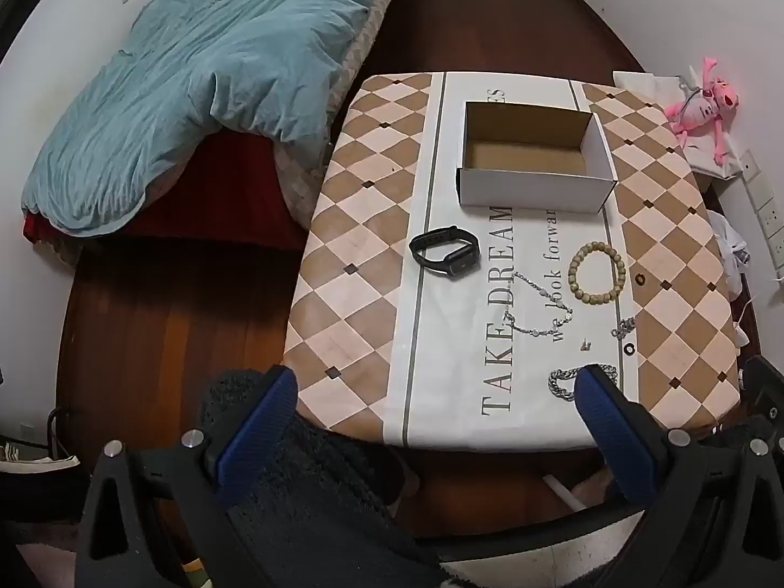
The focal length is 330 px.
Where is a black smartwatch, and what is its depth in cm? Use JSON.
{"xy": [464, 259], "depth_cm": 35.1}
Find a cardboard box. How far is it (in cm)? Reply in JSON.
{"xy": [527, 156], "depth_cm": 43.2}
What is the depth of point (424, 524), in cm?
60.8
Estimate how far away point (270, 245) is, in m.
0.680
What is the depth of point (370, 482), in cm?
31.9
